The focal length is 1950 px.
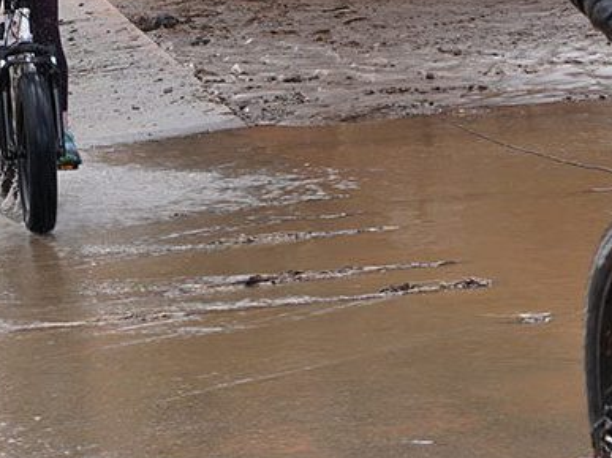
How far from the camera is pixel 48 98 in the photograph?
827 cm

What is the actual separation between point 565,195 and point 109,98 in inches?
131

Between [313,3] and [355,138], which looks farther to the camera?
[313,3]

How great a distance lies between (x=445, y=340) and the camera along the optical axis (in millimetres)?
6519

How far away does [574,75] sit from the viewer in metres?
10.8

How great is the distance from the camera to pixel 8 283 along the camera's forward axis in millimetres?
7581

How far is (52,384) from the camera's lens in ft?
20.9

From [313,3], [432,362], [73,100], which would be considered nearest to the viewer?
[432,362]

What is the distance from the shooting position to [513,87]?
10649mm

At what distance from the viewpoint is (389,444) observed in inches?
222

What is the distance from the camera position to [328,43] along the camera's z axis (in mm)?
11780

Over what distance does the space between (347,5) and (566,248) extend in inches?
213

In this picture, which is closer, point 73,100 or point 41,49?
point 41,49

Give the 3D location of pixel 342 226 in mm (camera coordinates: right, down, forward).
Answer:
(149, -10, 8103)

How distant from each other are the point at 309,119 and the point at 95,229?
223 cm

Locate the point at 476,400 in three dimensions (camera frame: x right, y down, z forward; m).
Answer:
(0.51, 0.52, 5.95)

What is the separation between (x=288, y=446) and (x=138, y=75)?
580 centimetres

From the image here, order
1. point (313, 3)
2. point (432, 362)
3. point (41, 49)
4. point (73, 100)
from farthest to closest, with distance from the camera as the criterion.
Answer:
point (313, 3), point (73, 100), point (41, 49), point (432, 362)

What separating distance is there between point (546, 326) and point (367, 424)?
1040 millimetres

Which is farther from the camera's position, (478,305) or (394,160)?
(394,160)

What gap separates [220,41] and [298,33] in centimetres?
49

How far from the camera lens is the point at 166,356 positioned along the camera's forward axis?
6.58 meters

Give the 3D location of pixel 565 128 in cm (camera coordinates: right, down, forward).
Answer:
(127, -50, 970)
